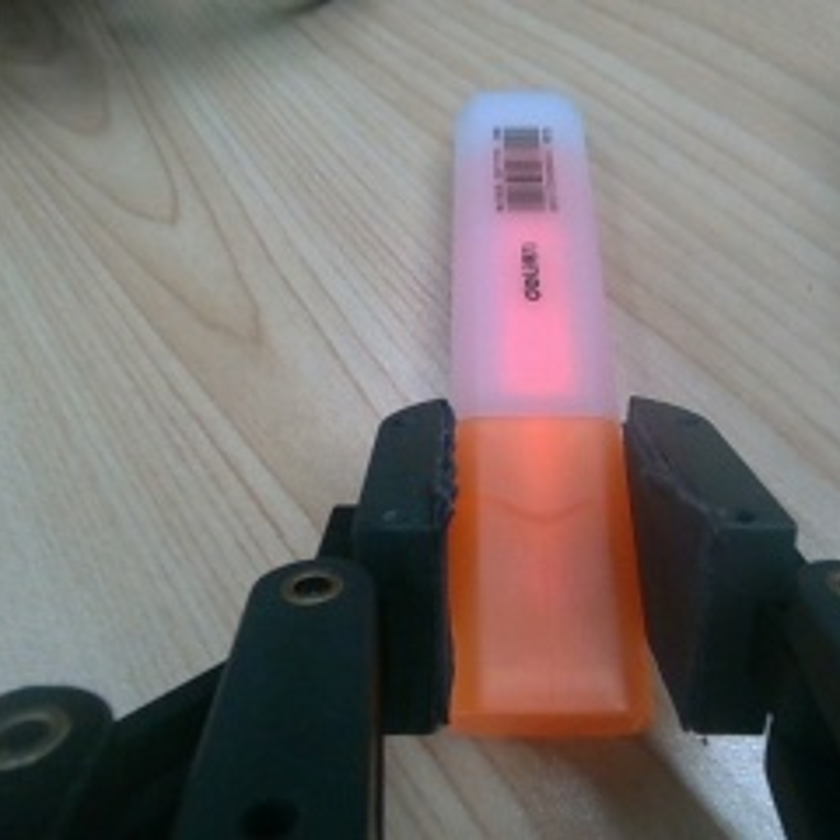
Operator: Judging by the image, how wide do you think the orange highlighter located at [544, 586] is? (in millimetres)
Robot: 20 millimeters
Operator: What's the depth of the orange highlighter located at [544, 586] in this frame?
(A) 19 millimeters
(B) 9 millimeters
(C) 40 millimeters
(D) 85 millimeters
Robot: D
